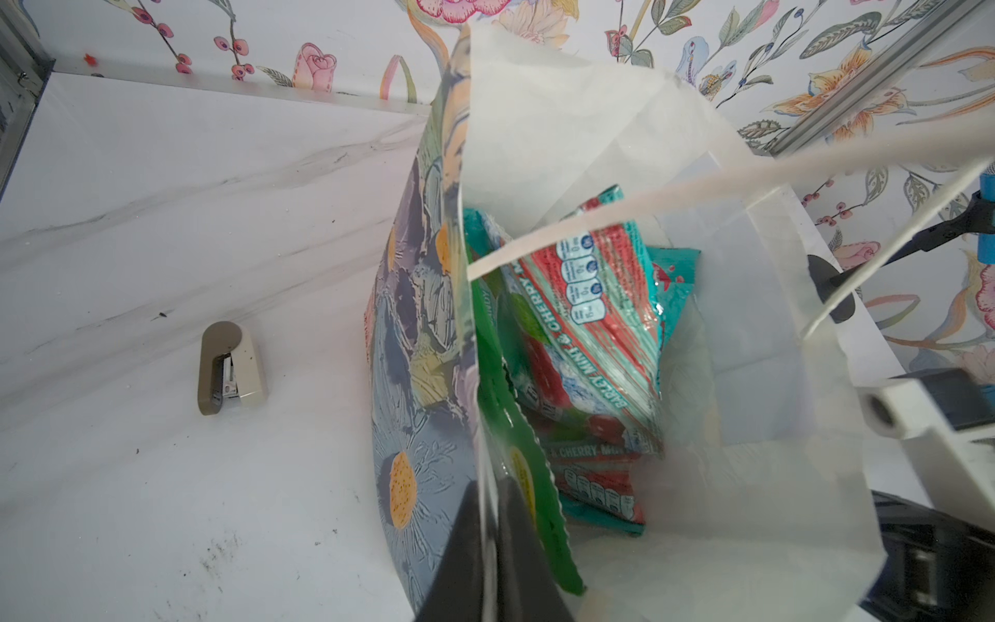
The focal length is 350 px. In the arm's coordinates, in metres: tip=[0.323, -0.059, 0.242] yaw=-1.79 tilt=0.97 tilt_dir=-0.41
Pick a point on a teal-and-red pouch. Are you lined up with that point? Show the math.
Teal-and-red pouch: pixel (592, 333)
Going straight down, the gripper lands at: (412, 497)
Gap right in the image ≈ 0.063 m
Gap up in the image ≈ 0.068 m
Image right, in the arm's axes = (cos(yaw), sin(yaw)) = (cos(-1.79), sin(-1.79)) = (-0.217, -0.976)
Image up, in the arm's axes = (-sin(yaw), cos(yaw)) = (0.976, -0.217)
Move = gap right × image right + gap up × image up = 0.063 × (-0.217, -0.976) + 0.068 × (0.976, -0.217) = (0.053, -0.076) m
Goal = tip + move = (0.323, -0.059) + (0.053, -0.076) = (0.376, -0.135) m
Distance to move = √(0.053² + (-0.076)²) = 0.093 m
Lined up (within 0.02 m)? 0.093 ≥ 0.02, so no
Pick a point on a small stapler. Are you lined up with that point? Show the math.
Small stapler: pixel (231, 368)
Going straight down, the gripper lands at: (412, 497)
Gap right in the image ≈ -0.151 m
Gap up in the image ≈ 0.085 m
Image right, in the arm's axes = (cos(yaw), sin(yaw)) = (cos(-1.79), sin(-1.79)) = (-0.217, -0.976)
Image up, in the arm's axes = (-sin(yaw), cos(yaw)) = (0.976, -0.217)
Move = gap right × image right + gap up × image up = -0.151 × (-0.217, -0.976) + 0.085 × (0.976, -0.217) = (0.116, 0.129) m
Goal = tip + move = (0.323, -0.059) + (0.116, 0.129) = (0.439, 0.070) m
Distance to move = √(0.116² + 0.129²) = 0.173 m
Lined up (within 0.02 m)? 0.173 ≥ 0.02, so no
